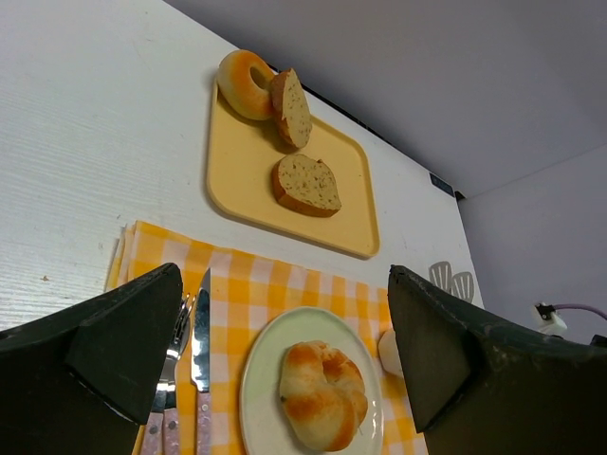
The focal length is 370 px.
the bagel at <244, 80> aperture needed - 7 cm
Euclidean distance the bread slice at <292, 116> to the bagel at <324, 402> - 35 cm
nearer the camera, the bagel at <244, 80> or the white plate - The white plate
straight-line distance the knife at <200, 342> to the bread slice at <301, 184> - 24 cm
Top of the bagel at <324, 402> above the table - 6 cm
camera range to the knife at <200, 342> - 35 cm
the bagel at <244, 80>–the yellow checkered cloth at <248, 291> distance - 26 cm
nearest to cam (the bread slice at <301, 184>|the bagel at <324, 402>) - The bagel
